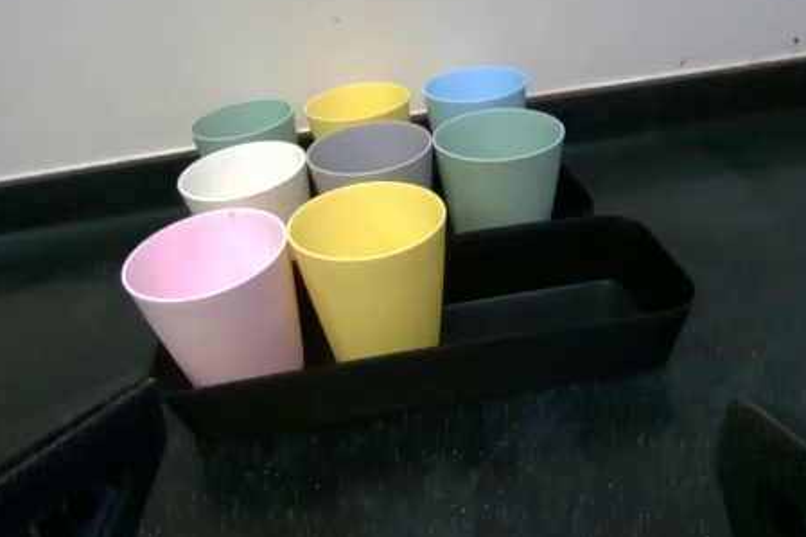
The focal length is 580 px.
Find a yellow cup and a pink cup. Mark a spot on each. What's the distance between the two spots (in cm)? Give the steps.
Yellow cup: pixel (368, 230), depth ≈ 31.5 cm
Pink cup: pixel (209, 275), depth ≈ 30.8 cm
Offset in the image plane ≈ 8.8 cm
Depth offset = 31.5 − 30.8 = 0.7 cm
Distance = √(offset in the image plane² + depth offset²) = √(8.8² + 0.7²) = 8.8 cm
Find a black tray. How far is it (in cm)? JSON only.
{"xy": [568, 290], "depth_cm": 36.0}
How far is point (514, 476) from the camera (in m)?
0.256
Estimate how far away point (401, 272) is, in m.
0.258
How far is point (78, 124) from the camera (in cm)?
52.2
